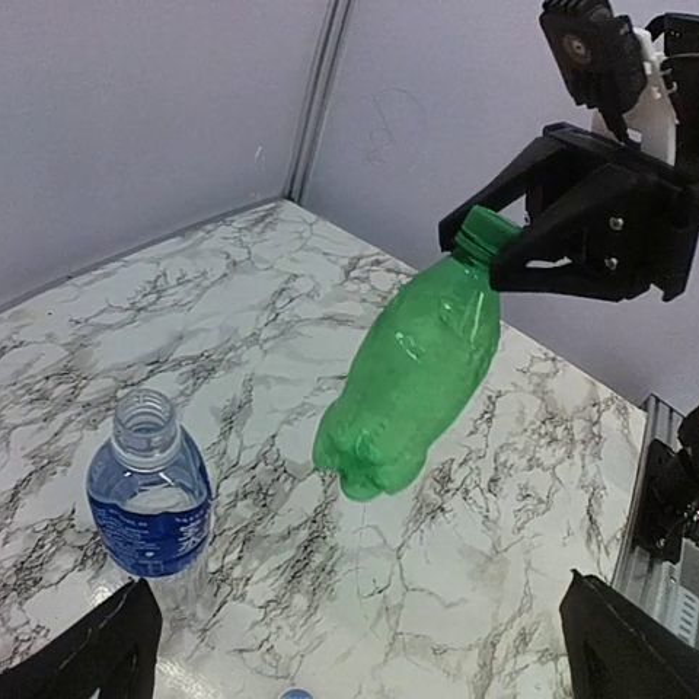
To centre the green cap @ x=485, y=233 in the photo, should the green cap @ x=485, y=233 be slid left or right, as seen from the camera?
Left
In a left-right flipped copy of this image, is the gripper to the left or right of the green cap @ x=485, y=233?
Right
